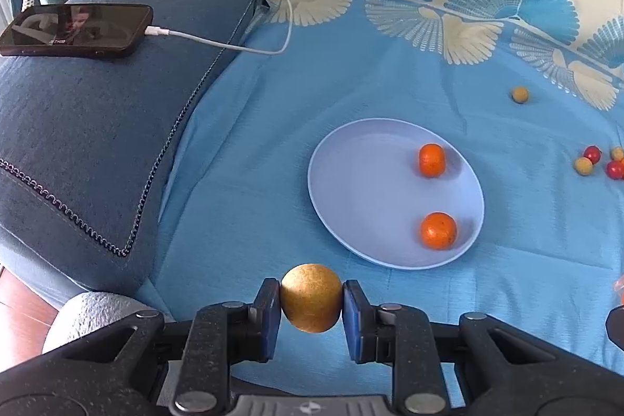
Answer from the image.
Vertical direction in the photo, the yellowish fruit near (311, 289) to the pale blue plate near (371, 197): up.
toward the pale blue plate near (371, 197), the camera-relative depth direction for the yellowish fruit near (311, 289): farther
